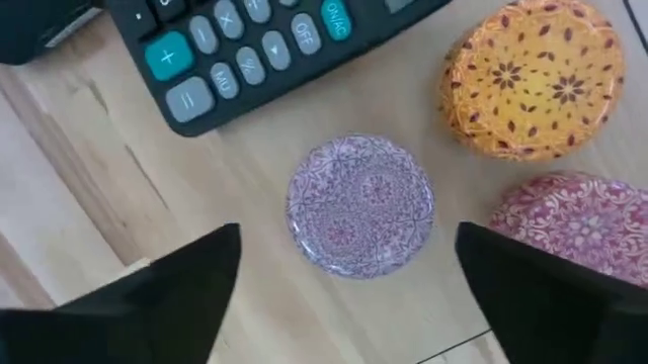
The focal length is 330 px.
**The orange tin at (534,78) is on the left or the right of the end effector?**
Right

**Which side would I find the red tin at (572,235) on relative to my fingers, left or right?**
Right

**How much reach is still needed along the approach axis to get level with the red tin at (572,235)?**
1.6 cm

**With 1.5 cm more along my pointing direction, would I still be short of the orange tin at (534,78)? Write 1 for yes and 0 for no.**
1

